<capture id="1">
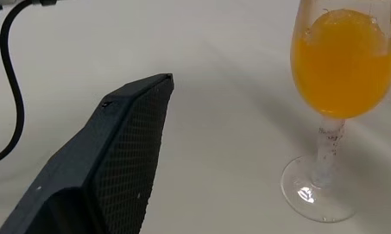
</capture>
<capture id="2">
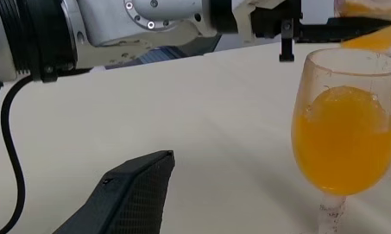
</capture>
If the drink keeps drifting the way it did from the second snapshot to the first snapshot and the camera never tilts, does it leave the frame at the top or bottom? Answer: Top.
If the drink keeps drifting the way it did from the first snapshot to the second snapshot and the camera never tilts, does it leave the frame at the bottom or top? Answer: Bottom.
